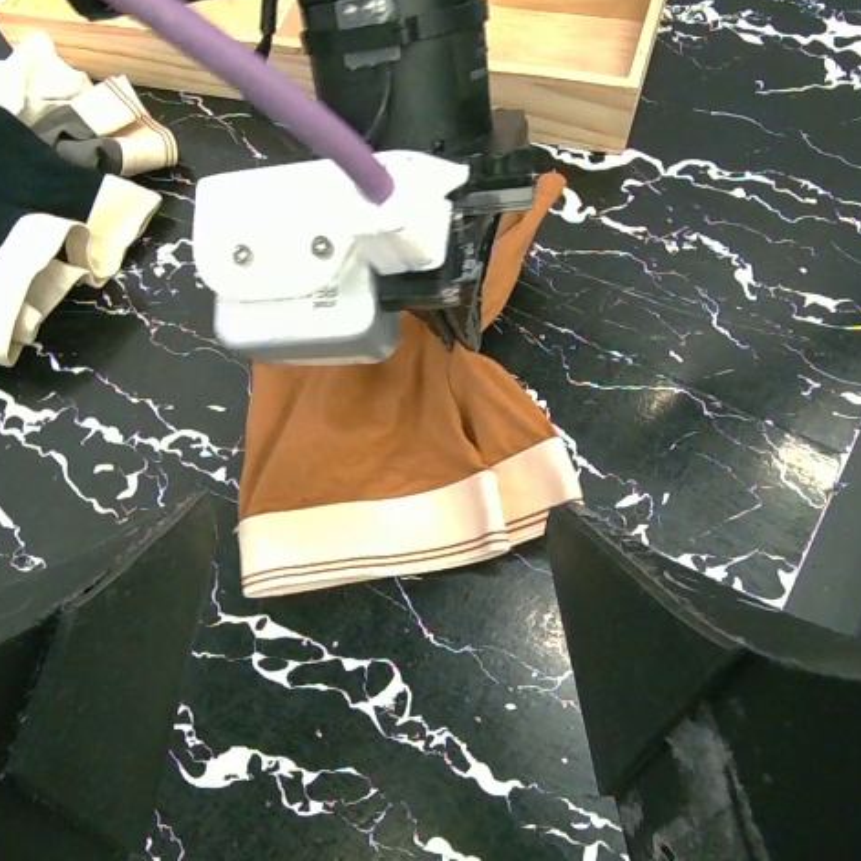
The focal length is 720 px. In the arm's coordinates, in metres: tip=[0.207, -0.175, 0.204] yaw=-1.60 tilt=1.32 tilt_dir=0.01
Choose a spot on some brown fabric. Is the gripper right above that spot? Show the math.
Brown fabric: pixel (412, 463)
Going straight down, the gripper lands at: (448, 658)
Error right in the image ~ -0.014 m
Error up in the image ~ 0.088 m
Image right, in the arm's axes = (cos(yaw), sin(yaw)) = (cos(-1.60), sin(-1.60)) = (-0.029, -1.000)
Image up, in the arm's axes = (-sin(yaw), cos(yaw)) = (1.000, -0.029)
Move = error right * image right + error up * image up = -0.014 * (-0.029, -1.000) + 0.088 * (1.000, -0.029) = (0.088, 0.011) m
Goal = tip + move = (0.207, -0.175) + (0.088, 0.011) = (0.295, -0.164) m
Length of the move = sqrt(0.088**2 + 0.011**2) = 0.089 m
Lined up (within 0.02 m)? 0.089 >= 0.02, so no
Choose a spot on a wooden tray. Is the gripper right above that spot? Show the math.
Wooden tray: pixel (571, 46)
Going straight down, the gripper lands at: (448, 658)
Error right in the image ~ 0.091 m
Error up in the image ~ 0.378 m
Image right, in the arm's axes = (cos(yaw), sin(yaw)) = (cos(-1.60), sin(-1.60)) = (-0.029, -1.000)
Image up, in the arm's axes = (-sin(yaw), cos(yaw)) = (1.000, -0.029)
Move = error right * image right + error up * image up = 0.091 * (-0.029, -1.000) + 0.378 * (1.000, -0.029) = (0.375, -0.102) m
Goal = tip + move = (0.207, -0.175) + (0.375, -0.102) = (0.582, -0.277) m
Length of the move = sqrt(0.375**2 + (-0.102)**2) = 0.389 m
Lined up (within 0.02 m)? 0.389 >= 0.02, so no
